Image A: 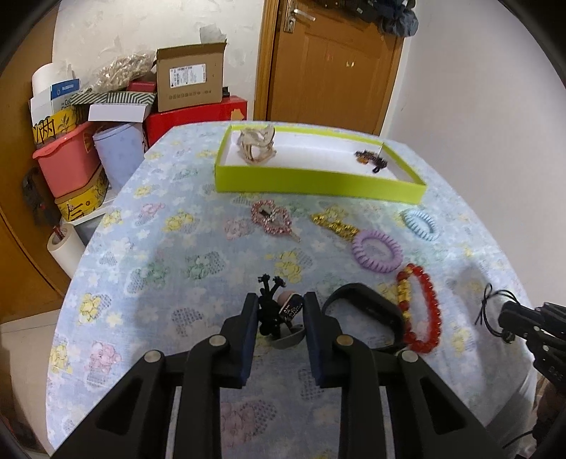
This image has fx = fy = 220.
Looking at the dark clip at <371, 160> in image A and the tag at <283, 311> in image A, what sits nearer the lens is the tag.
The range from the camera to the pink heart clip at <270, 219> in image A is 20.6 cm.
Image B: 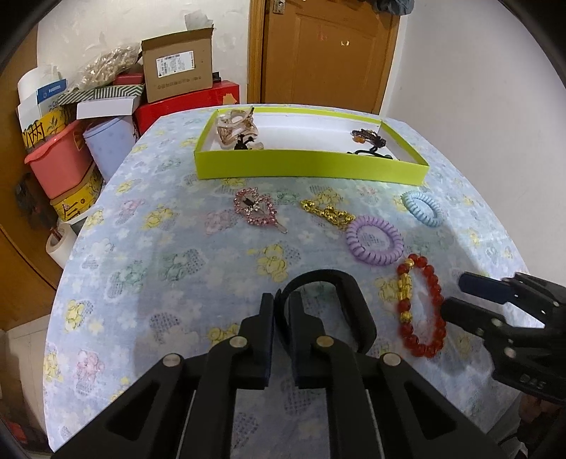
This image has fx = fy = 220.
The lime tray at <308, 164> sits 21.0 cm from the camera.
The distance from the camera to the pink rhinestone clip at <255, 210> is 18.5 cm.
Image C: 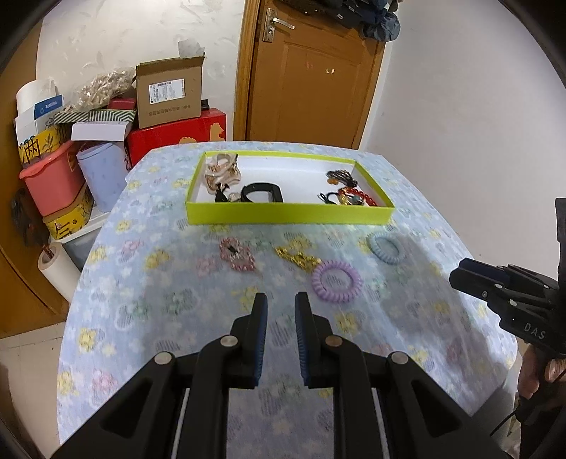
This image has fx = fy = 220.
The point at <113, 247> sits 20.7 cm from the camera.
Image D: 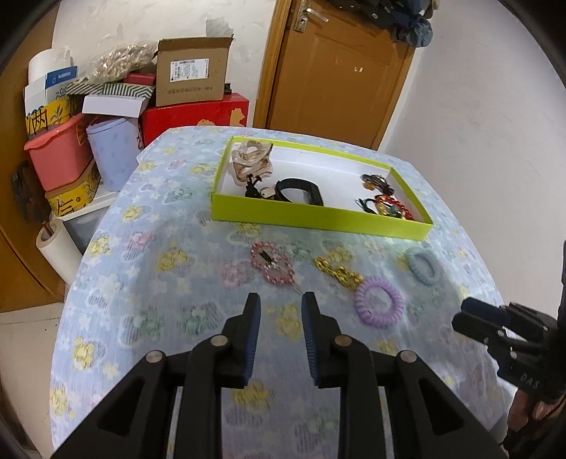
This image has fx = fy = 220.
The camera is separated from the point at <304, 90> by 83.0 cm.
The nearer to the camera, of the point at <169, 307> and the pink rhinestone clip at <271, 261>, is the point at <169, 307>.
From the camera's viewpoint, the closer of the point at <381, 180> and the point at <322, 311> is the point at <322, 311>.
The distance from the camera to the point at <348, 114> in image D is 102.4 cm.
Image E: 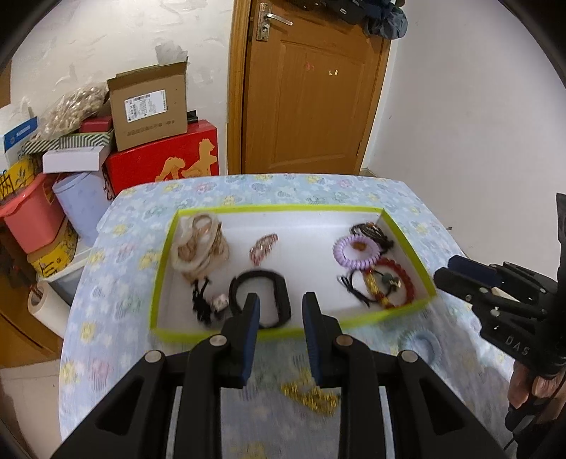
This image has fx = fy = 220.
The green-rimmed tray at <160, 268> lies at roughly 18.2 cm from the camera.
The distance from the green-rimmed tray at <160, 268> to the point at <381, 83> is 142.9 cm.
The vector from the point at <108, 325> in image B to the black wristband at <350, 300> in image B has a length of 16.5 cm.
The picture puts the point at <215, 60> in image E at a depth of 57.0 cm.
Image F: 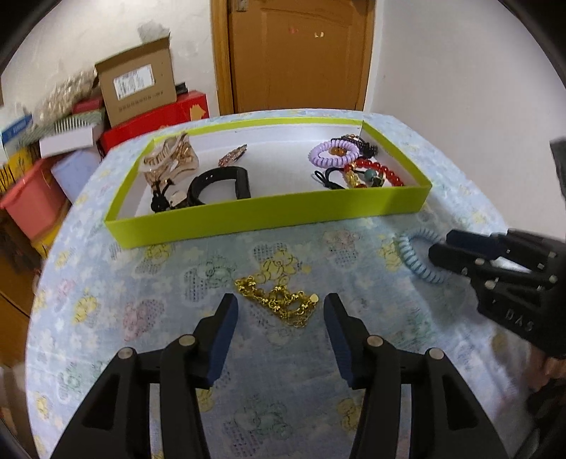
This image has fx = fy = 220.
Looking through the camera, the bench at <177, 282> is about 13.4 cm away.
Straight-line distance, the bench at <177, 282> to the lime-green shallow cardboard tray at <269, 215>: 7.9 cm.
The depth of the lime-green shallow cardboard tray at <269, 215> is 15.2 cm.
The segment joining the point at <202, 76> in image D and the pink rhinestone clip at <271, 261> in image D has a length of 71.7 cm.
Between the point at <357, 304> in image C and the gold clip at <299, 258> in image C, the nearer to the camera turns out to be the point at <357, 304> in image C.
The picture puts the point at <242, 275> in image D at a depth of 18.0 cm.
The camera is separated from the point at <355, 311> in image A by 14.9 cm.
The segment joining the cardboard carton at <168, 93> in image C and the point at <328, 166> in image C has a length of 63.8 cm.
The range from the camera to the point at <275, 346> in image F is 11.1 cm.
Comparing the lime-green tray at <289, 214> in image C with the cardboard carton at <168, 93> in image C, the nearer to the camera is the lime-green tray.
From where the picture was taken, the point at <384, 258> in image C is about 24.5 cm away.
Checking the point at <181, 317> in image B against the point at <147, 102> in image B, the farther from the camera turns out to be the point at <147, 102> in image B.
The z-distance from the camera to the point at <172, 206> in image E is 29.5 cm.
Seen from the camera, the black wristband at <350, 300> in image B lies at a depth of 11.9 cm.
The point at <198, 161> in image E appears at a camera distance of 68.6 cm.
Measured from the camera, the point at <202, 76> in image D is 53.6 cm away.
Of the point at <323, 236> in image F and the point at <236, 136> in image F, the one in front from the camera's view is the point at <323, 236> in image F.
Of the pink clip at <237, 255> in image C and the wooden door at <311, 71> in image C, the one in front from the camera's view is the pink clip.
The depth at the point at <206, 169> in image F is 21.6 cm.
